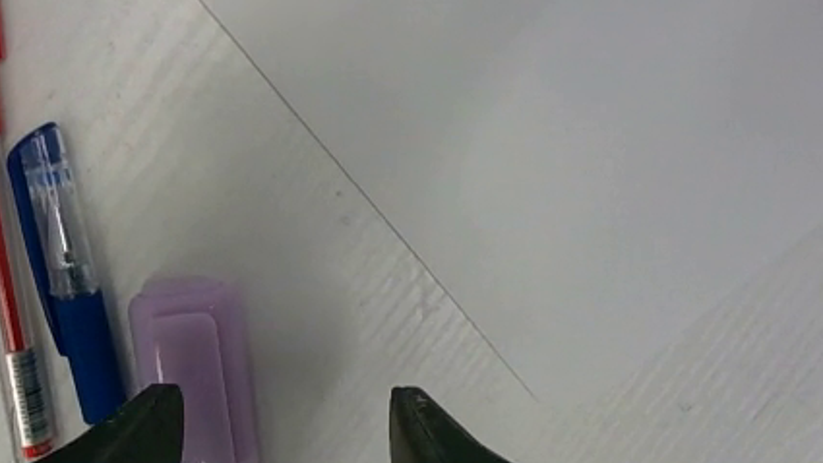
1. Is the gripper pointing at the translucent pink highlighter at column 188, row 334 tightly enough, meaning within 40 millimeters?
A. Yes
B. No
A.
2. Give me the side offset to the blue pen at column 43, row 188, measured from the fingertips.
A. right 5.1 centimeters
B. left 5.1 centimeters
B.
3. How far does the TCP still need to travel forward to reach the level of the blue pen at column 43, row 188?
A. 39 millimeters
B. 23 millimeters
A.
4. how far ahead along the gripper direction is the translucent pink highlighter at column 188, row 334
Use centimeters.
2.0 centimeters
